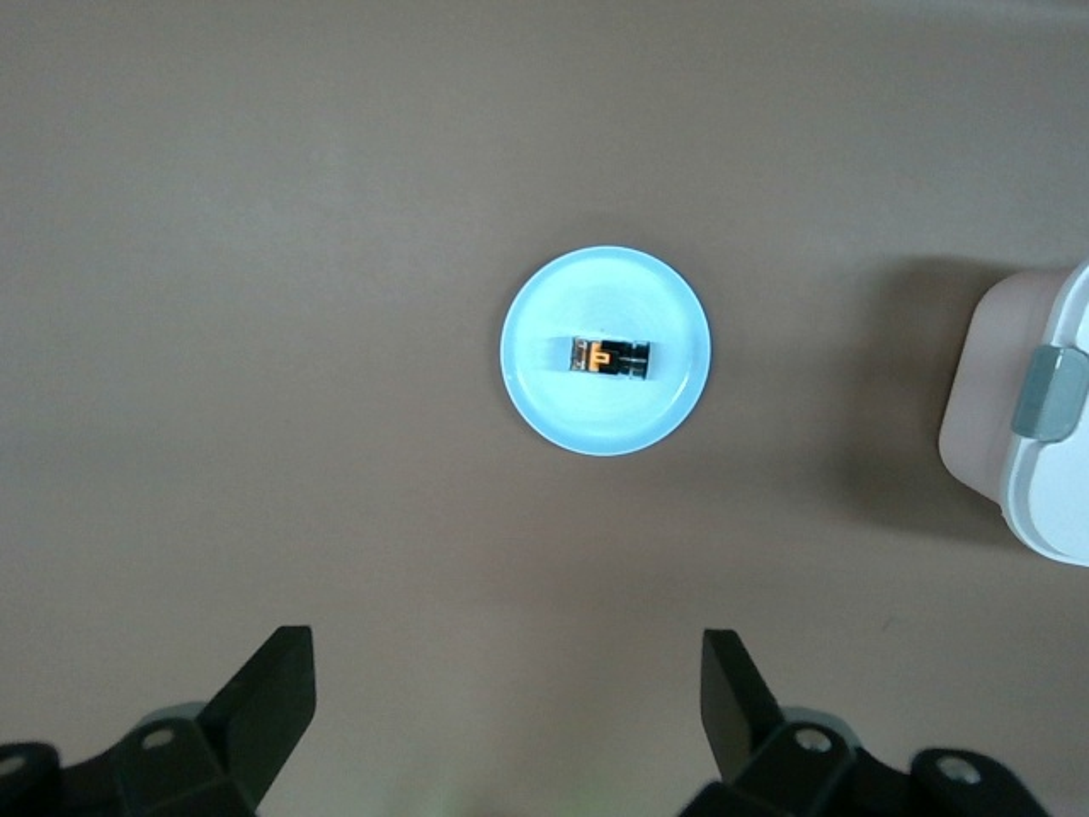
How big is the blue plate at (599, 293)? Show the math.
True size ≈ 18.6 cm
Edges: (501, 351), (710, 351)
Size in the image = 710 - 501 = 209 px
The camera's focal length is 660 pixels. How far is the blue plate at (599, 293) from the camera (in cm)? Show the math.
Depth = focal length × true size / size in the image = 660 × 18.6 / 209 = 58.7 cm
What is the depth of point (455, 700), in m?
0.670
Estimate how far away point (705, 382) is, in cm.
60.5
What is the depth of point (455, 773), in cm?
68.8
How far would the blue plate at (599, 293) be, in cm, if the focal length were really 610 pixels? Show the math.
Depth = focal length × true size / size in the image = 610 × 18.6 / 209 = 54.3 cm
